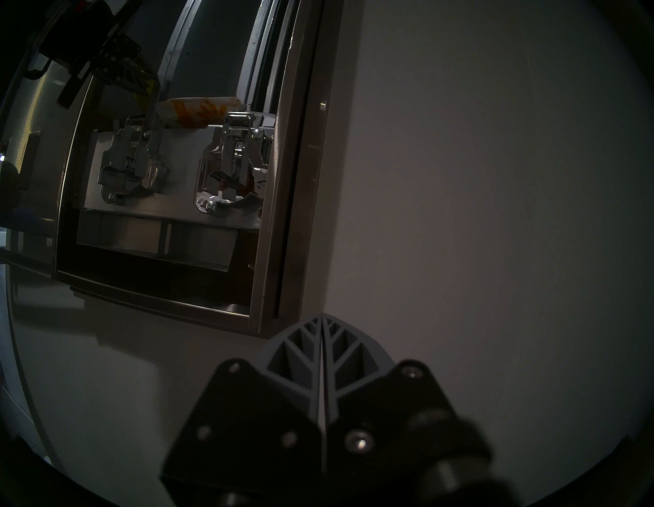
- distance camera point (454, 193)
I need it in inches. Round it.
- Roughly 10 in.
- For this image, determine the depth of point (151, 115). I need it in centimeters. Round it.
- Roughly 25 cm.
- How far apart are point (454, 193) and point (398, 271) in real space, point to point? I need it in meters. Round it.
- Roughly 0.10 m.
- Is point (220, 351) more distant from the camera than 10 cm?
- Yes.
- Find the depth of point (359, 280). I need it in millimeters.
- Roughly 264 mm.
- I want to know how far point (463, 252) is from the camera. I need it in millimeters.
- Roughly 256 mm.
